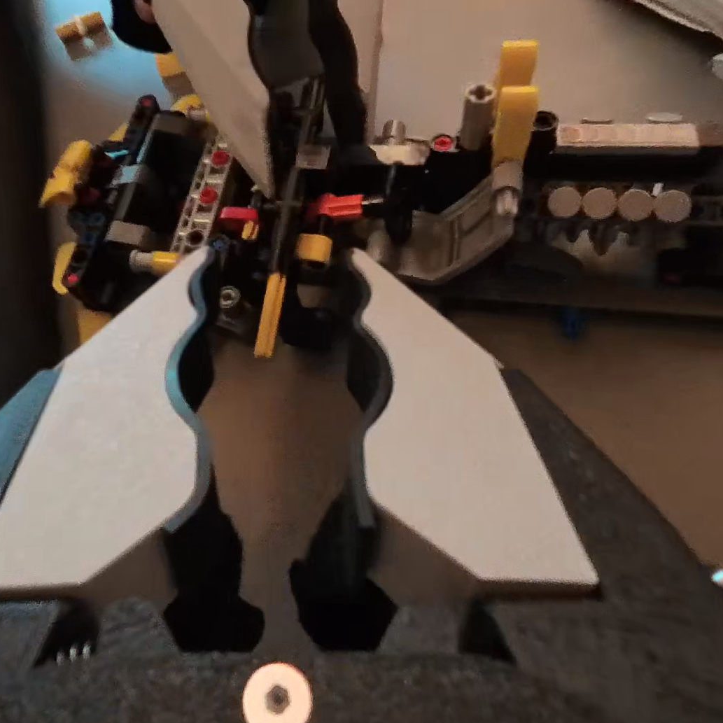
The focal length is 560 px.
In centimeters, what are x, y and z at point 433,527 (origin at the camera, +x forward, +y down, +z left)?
(7.2, 2.0, -0.8)

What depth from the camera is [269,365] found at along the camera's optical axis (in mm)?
179

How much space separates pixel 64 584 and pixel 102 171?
6.51 inches

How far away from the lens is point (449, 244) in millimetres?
166

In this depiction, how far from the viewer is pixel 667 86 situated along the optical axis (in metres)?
0.21

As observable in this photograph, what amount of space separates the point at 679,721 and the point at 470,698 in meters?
0.02

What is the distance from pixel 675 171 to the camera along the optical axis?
0.15 meters

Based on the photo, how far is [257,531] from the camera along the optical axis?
0.16m

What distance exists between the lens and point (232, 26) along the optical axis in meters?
0.14

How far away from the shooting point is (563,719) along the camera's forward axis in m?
0.05

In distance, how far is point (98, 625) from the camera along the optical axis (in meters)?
0.06

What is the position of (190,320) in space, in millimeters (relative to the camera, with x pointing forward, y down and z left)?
(101, -8, 33)

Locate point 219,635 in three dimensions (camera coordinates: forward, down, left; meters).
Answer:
(0.148, 0.070, 0.038)

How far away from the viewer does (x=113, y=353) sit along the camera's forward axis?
9.3cm
